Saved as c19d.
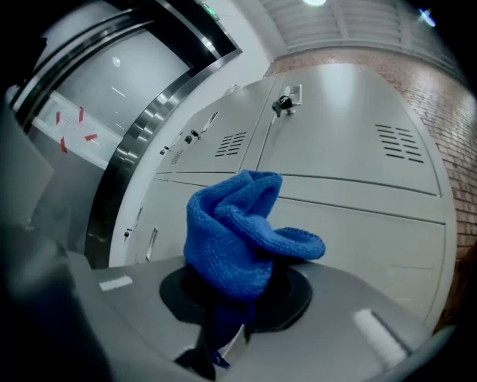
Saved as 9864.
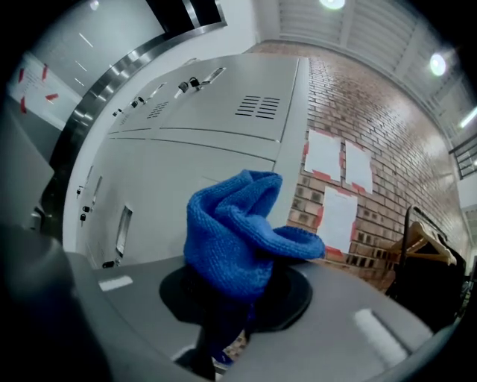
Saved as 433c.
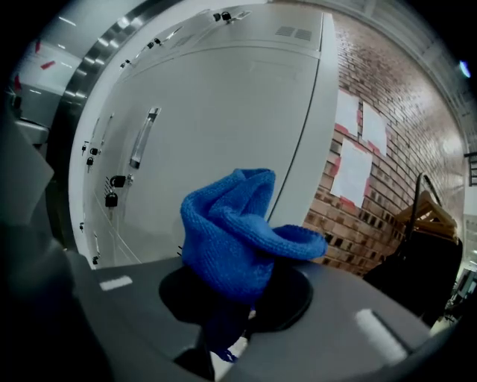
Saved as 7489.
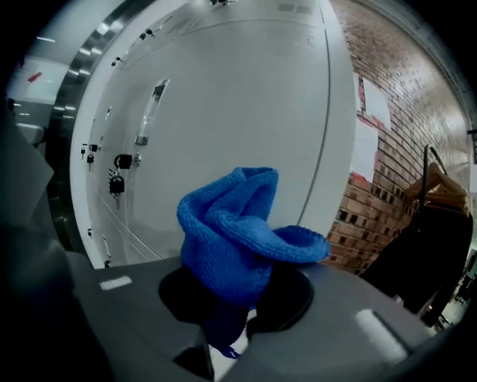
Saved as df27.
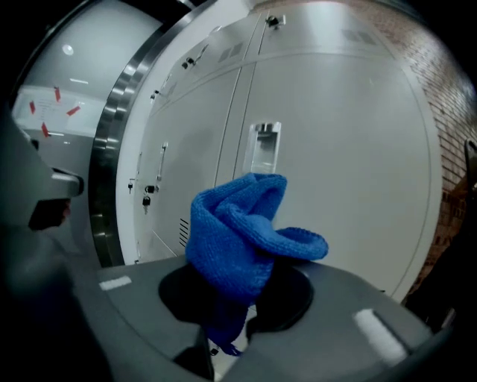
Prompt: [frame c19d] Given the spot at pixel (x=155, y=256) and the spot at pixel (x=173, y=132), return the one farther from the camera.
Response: spot at pixel (x=173, y=132)

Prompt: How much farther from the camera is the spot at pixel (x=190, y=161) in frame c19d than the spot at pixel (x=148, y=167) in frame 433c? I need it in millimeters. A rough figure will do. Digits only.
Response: 172

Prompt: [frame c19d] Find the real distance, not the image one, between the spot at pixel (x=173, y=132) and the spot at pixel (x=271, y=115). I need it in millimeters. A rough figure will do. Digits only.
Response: 658

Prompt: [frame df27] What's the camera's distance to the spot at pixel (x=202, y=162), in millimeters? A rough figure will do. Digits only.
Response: 187

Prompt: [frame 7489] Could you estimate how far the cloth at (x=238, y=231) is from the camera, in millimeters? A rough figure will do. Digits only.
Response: 59

